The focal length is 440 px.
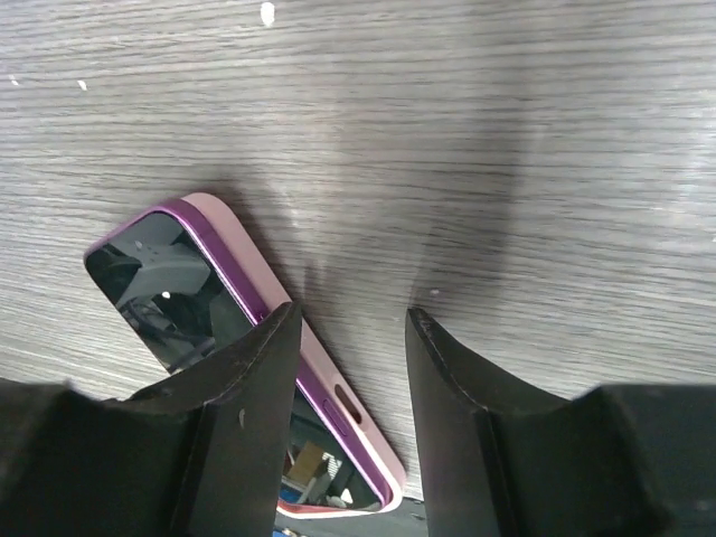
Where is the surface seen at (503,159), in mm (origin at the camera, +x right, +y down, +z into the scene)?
(39, -29, 117)

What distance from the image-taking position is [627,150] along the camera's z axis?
107 millimetres

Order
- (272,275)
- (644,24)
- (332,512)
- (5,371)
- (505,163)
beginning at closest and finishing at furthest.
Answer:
(644,24) → (505,163) → (272,275) → (332,512) → (5,371)

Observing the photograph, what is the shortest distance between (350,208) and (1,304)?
0.727ft

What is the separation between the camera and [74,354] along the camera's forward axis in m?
0.235

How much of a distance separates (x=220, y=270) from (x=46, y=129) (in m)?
0.101

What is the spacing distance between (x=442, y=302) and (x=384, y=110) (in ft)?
0.205

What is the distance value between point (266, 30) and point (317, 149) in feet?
0.117

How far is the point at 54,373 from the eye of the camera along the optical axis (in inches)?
9.91

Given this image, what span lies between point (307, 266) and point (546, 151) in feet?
0.279

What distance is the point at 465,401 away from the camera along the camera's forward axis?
0.235 feet

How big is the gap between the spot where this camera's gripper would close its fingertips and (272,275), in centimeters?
3.2

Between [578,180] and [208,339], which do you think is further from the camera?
[208,339]

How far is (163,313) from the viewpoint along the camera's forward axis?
0.520ft

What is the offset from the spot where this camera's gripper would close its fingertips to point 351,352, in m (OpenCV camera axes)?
(0.000, 0.014, 0.017)

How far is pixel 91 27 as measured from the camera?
143 mm

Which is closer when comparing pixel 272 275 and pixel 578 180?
pixel 578 180

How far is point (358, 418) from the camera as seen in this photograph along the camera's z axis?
0.554 feet

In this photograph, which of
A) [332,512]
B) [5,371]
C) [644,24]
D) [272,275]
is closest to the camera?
[644,24]

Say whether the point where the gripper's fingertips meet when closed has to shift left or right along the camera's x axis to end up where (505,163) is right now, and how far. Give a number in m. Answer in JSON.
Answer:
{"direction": "right", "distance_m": 0.042}

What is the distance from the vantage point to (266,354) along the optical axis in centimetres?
9.9

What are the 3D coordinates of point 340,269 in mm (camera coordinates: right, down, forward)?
(-7, 0, 151)

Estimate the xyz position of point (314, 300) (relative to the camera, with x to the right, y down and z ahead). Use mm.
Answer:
(-16, 12, 161)

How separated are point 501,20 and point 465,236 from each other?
5.7 centimetres

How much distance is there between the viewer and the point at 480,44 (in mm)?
108

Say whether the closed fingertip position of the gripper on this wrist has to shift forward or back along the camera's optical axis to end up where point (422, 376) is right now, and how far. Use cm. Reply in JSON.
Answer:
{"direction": "back", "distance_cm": 3.8}

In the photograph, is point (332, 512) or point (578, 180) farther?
point (332, 512)
